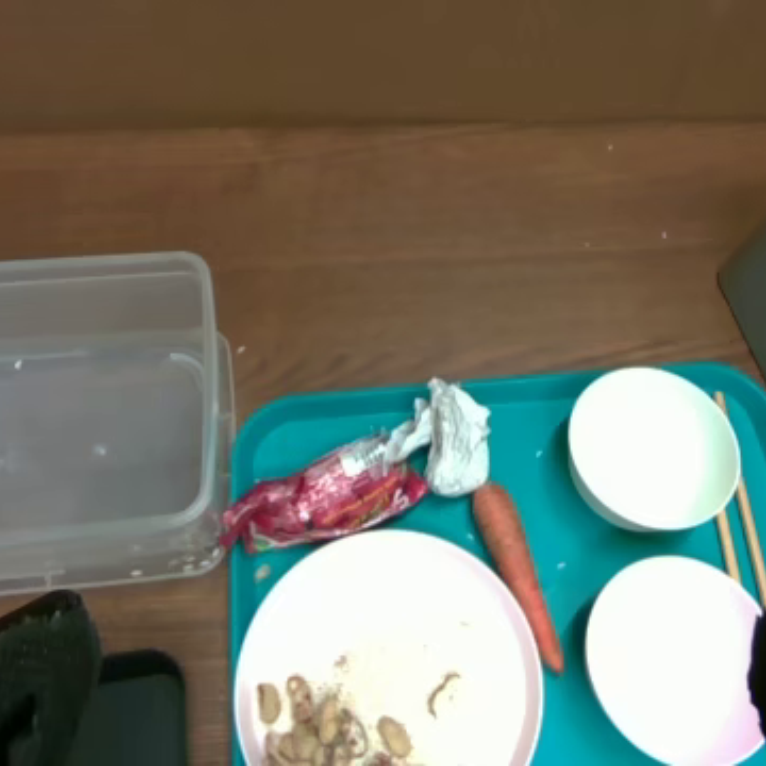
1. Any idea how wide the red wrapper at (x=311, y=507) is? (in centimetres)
5.0 centimetres.
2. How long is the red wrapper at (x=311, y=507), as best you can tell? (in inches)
5.1 inches.
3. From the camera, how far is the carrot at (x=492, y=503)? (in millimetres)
469 millimetres.
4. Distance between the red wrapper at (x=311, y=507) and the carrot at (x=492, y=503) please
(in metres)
0.121 metres.
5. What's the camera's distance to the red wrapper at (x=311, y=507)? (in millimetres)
462 millimetres.
